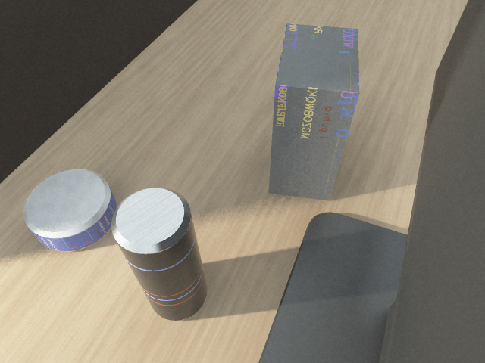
Looking through the camera, the box at [313, 109] is about 330 mm away.
In the real scene, the can at [70, 209] and the box at [313, 109] are separated by 250 mm, point to point.
The depth of the can at [70, 209] is 383 mm.
